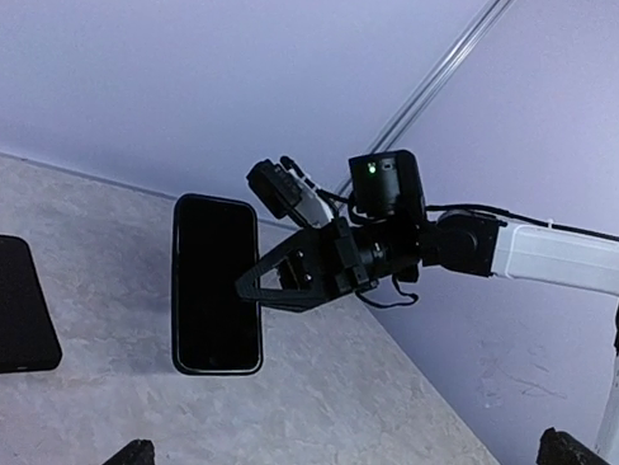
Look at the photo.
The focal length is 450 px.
- Compute the depth of the surface at column 540, row 219 in camera coordinates. (in centimeters) Roughly is fine. Leave out the unit.
= 75
- Compute the depth of the surface at column 15, row 71 in camera coordinates. (in centimeters) Roughly is fine. Leave out the unit.
= 45
- Compute the depth of the surface at column 327, row 446 in camera coordinates. (in centimeters) Roughly is fine. Leave out the unit.
= 45
- Compute the depth of the surface at column 103, row 142 in camera coordinates. (in centimeters) Roughly is fine. Leave out the unit.
= 60
- Compute the depth of the surface at column 475, row 177 in camera coordinates. (in centimeters) Roughly is fine. Leave out the unit.
= 85
- Compute the depth of the surface at column 381, row 245 in camera coordinates. (in centimeters) Roughly is fine. Leave out the unit.
= 43
- Depth reading at the surface at column 278, row 61 (centimeters)? Roughly is fine. Leave out the unit.
= 68
